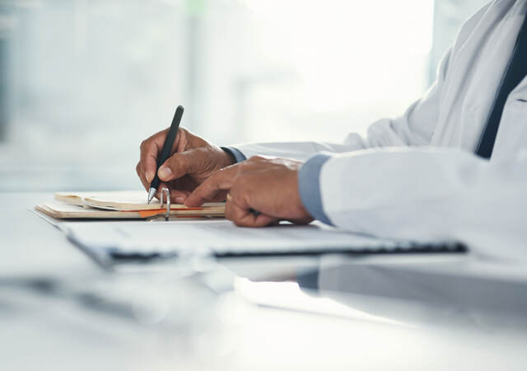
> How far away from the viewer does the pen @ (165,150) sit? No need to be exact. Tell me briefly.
Seen from the camera, the pen @ (165,150) lies at a depth of 1.21 m.
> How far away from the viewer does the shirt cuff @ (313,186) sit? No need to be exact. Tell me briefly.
Seen from the camera, the shirt cuff @ (313,186) lies at a depth of 0.83 m.
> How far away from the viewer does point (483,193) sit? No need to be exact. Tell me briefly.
Seen from the camera, point (483,193) lies at a depth of 0.72 m.
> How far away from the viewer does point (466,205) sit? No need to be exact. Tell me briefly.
Seen from the camera, point (466,205) lies at a depth of 0.72 m.
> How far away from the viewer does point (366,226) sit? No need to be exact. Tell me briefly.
Seen from the camera, point (366,226) lies at a depth of 0.78 m.
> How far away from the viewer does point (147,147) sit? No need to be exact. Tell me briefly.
Seen from the camera, point (147,147) lies at a depth of 1.22 m.
